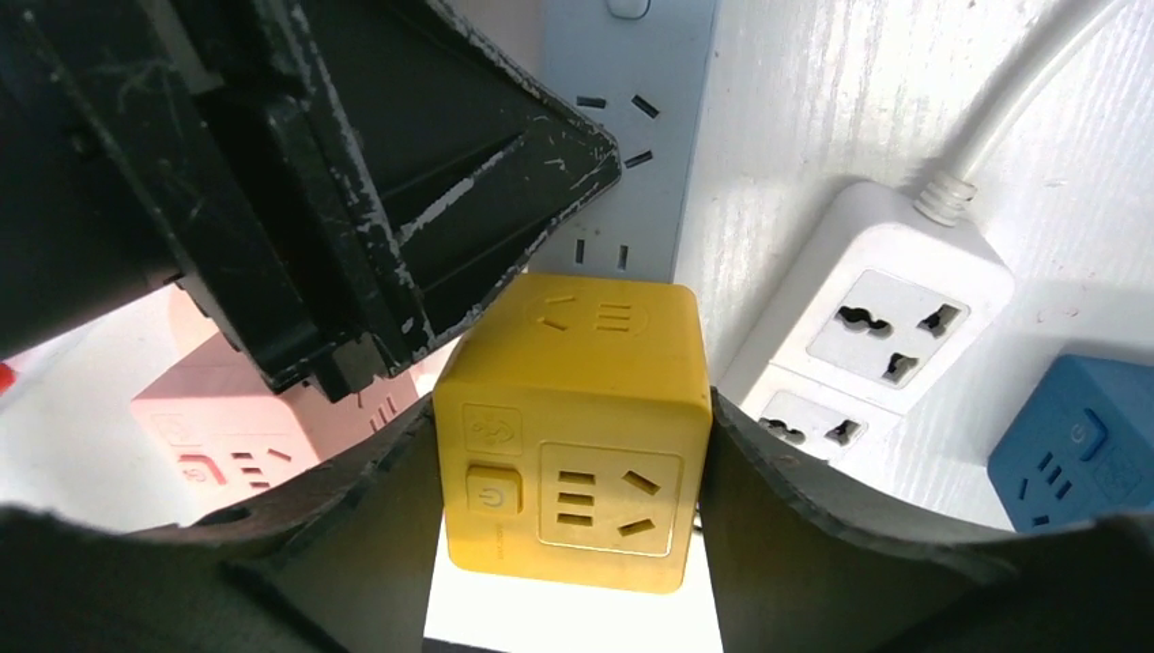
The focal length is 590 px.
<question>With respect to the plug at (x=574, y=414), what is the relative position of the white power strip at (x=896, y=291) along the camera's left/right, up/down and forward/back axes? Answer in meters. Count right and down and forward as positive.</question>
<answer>[0.092, -0.028, 0.047]</answer>
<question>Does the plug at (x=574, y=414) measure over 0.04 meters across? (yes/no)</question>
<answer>Yes</answer>
